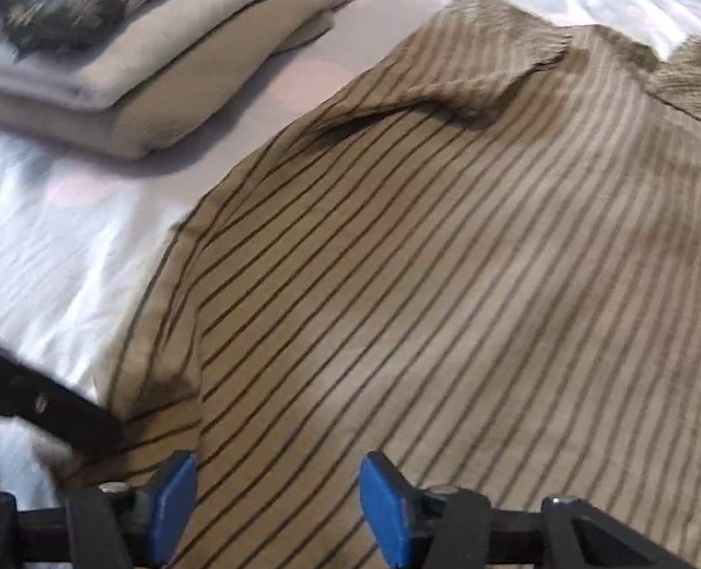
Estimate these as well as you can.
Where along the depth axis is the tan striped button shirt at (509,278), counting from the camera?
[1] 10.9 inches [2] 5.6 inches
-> 1
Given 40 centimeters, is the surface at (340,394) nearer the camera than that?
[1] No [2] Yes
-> 2
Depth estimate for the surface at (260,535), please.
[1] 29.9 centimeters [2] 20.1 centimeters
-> 2
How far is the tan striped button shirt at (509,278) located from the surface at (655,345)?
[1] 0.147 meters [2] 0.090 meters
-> 2
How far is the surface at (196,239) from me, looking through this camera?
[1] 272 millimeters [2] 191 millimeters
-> 1
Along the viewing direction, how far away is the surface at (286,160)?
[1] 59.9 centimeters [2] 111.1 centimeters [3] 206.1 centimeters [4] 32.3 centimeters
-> 4
